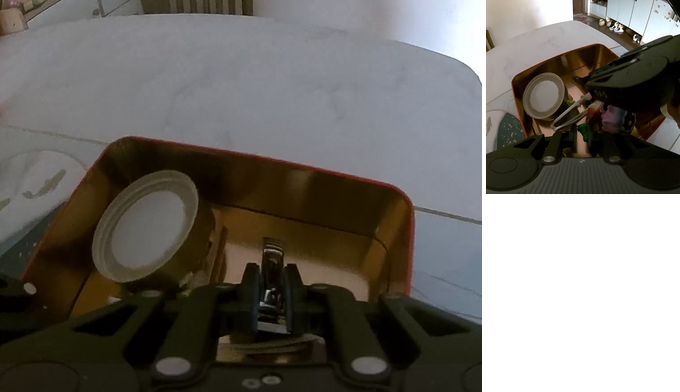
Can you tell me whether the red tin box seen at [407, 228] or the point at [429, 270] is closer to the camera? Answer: red tin box seen at [407, 228]
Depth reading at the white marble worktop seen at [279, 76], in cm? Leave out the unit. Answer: 33
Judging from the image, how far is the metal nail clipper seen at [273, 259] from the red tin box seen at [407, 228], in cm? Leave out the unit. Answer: 7
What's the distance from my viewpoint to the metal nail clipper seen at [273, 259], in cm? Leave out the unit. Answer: 13
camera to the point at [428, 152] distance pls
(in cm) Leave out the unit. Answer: 25
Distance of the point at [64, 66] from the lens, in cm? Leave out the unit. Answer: 43
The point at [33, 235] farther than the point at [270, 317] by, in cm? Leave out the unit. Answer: 12
